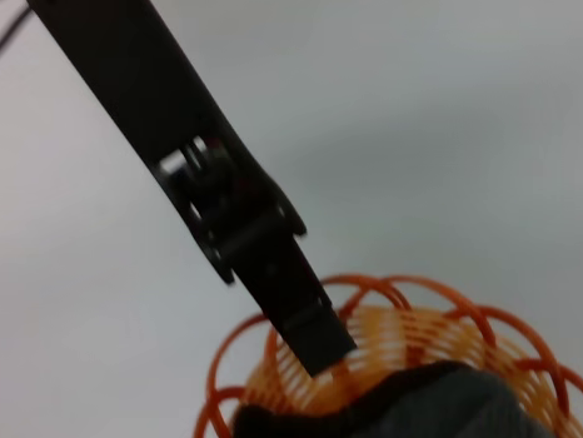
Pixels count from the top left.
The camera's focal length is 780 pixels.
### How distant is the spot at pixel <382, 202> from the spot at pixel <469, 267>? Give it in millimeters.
50 millimeters

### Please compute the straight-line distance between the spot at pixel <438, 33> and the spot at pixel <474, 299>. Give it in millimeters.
141 millimeters

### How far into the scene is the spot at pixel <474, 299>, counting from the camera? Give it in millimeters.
347 millimeters

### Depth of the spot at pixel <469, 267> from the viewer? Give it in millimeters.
354 millimeters

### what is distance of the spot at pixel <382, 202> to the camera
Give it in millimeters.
369 millimeters

